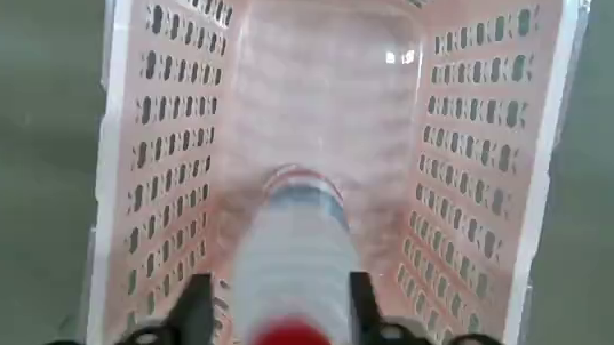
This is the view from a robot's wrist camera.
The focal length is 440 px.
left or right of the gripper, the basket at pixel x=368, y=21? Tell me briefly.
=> My answer: right.
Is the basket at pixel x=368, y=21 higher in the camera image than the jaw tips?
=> Yes.
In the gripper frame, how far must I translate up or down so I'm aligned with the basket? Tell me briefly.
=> 0.121 meters up in the tool frame.
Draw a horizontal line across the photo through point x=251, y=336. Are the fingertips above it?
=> Yes.
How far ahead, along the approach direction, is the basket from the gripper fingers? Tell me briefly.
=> Around 0.208 meters to go.
